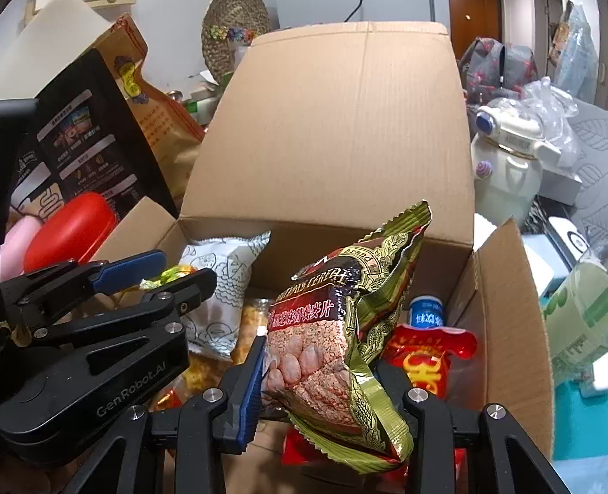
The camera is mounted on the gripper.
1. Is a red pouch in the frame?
Yes.
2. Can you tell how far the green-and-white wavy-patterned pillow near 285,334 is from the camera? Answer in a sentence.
I can't see the green-and-white wavy-patterned pillow here.
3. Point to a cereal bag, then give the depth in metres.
343,322, 0.076 m
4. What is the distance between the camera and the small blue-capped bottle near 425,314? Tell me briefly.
Somewhere near 0.181 m.
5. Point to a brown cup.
I can't see the brown cup here.
